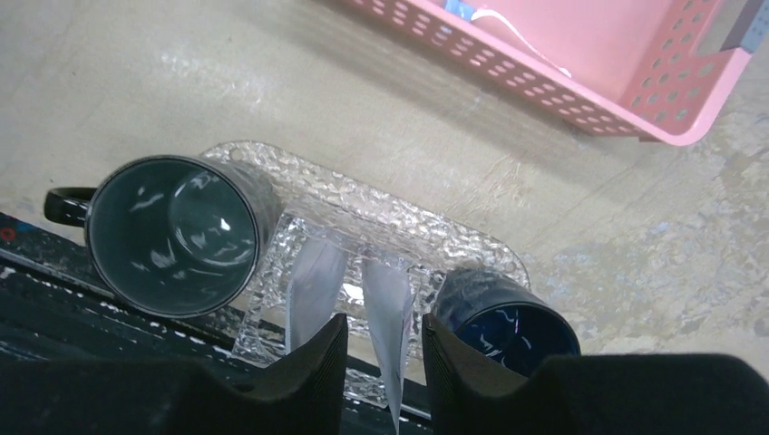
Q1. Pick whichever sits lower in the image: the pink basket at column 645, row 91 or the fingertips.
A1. the fingertips

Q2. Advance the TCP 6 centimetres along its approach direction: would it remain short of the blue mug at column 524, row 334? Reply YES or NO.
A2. YES

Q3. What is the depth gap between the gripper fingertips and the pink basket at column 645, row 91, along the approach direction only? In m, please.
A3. 0.185 metres

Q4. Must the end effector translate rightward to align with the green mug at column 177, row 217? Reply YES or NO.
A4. NO

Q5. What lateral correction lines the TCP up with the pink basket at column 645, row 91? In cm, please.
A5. right 18.8 centimetres

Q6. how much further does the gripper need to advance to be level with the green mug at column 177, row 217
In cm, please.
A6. 12.6 centimetres

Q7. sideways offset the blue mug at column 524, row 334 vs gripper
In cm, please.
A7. right 10.6 centimetres

